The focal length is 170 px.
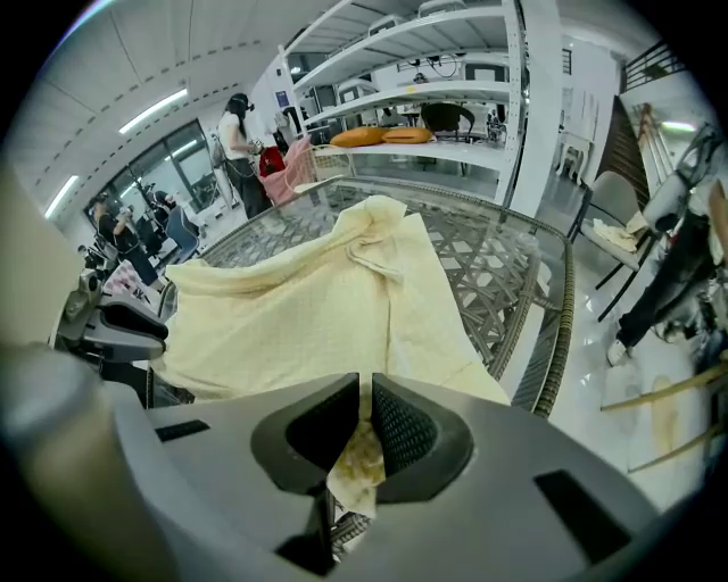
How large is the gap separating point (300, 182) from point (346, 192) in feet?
5.621

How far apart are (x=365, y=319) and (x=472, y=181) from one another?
186.9 cm

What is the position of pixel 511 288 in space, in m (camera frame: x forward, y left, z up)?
(0.163, -0.165, 0.002)

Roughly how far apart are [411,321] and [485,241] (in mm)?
181

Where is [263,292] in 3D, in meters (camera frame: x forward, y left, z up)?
(0.181, 0.120, -0.003)

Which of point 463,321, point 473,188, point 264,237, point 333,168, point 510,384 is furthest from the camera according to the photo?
point 333,168

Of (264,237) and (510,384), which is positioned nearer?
(510,384)

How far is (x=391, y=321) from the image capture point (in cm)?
14.2

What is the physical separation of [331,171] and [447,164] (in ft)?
4.760

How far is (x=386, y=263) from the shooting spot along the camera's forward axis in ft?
0.565

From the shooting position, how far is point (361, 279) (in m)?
0.167

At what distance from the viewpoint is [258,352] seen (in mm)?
141

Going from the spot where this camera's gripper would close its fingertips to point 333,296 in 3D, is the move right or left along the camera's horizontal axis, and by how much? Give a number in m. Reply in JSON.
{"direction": "left", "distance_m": 0.025}

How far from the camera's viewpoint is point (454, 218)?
26.0 centimetres

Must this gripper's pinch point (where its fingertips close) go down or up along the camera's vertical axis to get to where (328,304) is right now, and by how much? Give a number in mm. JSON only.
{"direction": "up", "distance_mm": 40}

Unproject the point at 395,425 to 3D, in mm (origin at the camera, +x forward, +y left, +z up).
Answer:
(78, -15, -73)

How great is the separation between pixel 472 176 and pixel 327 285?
1971 millimetres

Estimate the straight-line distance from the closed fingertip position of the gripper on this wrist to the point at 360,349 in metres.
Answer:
0.029

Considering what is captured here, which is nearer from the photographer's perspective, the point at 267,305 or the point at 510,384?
the point at 510,384

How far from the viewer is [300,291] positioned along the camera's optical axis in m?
0.164

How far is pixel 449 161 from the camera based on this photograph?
5.294 feet

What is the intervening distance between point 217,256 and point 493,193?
1806 mm

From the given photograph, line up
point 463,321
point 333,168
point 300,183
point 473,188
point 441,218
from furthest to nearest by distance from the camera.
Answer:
point 333,168 > point 300,183 > point 473,188 > point 441,218 > point 463,321

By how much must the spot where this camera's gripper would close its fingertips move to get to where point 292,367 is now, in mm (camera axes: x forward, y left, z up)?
(28, 57, -14)

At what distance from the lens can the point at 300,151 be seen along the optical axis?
1.464 m

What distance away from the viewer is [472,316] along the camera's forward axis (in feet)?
0.514

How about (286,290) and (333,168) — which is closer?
(286,290)
